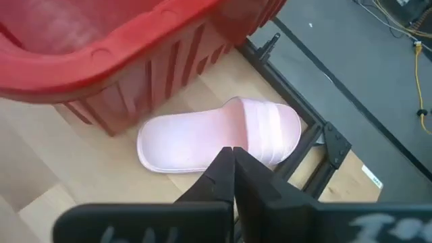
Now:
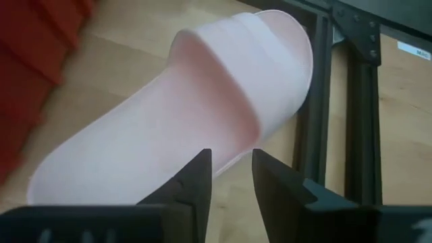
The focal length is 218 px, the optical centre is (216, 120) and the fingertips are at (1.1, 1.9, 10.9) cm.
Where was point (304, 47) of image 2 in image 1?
[296, 135]
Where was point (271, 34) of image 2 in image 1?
[280, 119]
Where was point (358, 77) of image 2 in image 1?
[321, 169]
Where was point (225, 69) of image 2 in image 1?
[246, 126]
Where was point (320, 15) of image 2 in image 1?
[318, 123]
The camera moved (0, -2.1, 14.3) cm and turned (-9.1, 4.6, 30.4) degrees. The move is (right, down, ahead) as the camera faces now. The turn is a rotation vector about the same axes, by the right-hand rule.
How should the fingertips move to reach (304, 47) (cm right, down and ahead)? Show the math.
Same point in image 1: (296, 135)
Lens distortion: small
Corrected for the turn = (296, 135) rotated by (9.1, -4.6, -30.4) degrees = (266, 64)
Parallax in x = 266 - 304 = -38 px
Pixels from centre = 266 - 216 = 50 px
Depth = (focal length * move right - pixels from centre * move ahead) / parallax = (218 * 0 - 50 * 14.3) / (-38) = (0 - 715) / (-38) = -715 / (-38) = 18.8 cm
Right of the camera = (x - centre x) * depth / focal length = (304 - 216) * 18.8 / 218 = 7.6 cm
Down from the camera = (y - centre y) * depth / focal length = (47 - 120) * 18.8 / 218 = -6.3 cm
From the fingertips = (right, down, depth) - fingertips = (7.6, -6.3, 18.8) - (1.1, 1.9, 10.9) = (6.5, -8.2, 7.9) cm
Would closing now pinch that exact spot? no
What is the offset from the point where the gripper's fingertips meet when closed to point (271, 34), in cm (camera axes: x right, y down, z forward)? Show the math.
Same point in image 1: (280, 119)
Lens distortion: small
Corrected for the turn = (280, 119) rotated by (9.1, -4.6, -30.4) degrees = (245, 58)
Parallax in x = 245 - 271 = -26 px
Pixels from centre = 245 - 216 = 29 px
Depth = (focal length * move right - pixels from centre * move ahead) / parallax = (218 * 0 - 29 * 14.3) / (-26) = (0 - 414.7) / (-26) = -414.7 / (-26) = 15.9 cm
Right of the camera = (x - centre x) * depth / focal length = (271 - 216) * 15.9 / 218 = 4.0 cm
Down from the camera = (y - centre y) * depth / focal length = (34 - 120) * 15.9 / 218 = -6.3 cm
From the fingertips = (right, down, depth) - fingertips = (4.0, -6.3, 15.9) - (1.1, 1.9, 10.9) = (2.9, -8.2, 5.0) cm
Would closing now pinch that exact spot? no
